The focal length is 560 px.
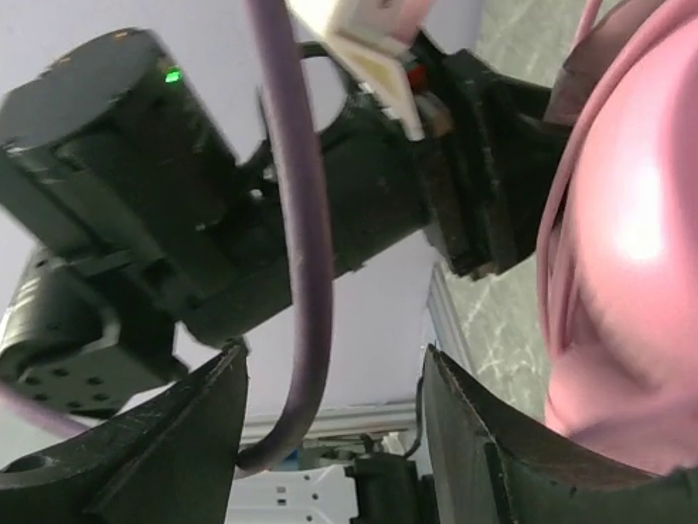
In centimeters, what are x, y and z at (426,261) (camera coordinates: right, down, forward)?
(10.0, 0.0, 71.6)

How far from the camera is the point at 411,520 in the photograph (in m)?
0.48

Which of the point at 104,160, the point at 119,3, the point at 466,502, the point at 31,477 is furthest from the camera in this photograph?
the point at 119,3

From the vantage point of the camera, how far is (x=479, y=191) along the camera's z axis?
0.677 feet

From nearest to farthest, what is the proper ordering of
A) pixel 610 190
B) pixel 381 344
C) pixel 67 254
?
pixel 610 190 → pixel 67 254 → pixel 381 344

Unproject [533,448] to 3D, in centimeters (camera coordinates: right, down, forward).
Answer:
(2.7, 2.7, 7.9)

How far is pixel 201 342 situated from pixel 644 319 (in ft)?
0.52

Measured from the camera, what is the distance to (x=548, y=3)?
1.234 feet

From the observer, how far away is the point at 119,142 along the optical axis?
0.16 m

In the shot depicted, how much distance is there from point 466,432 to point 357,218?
129 millimetres

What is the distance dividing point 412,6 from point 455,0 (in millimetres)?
391

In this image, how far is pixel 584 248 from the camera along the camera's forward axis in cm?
13.2

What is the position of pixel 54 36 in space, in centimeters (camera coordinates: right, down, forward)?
(-25.9, -19.8, 49.6)

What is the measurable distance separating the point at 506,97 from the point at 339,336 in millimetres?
637

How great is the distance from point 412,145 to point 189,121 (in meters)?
0.07

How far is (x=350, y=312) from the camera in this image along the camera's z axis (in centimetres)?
76.4

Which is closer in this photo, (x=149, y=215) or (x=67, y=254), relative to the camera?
(x=149, y=215)

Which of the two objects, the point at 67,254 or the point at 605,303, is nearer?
the point at 605,303

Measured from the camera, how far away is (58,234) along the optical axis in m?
0.19

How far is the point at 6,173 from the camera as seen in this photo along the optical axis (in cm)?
16.8

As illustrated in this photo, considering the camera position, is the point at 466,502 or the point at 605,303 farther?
the point at 605,303

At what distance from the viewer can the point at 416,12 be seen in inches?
6.35

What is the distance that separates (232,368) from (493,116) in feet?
0.39
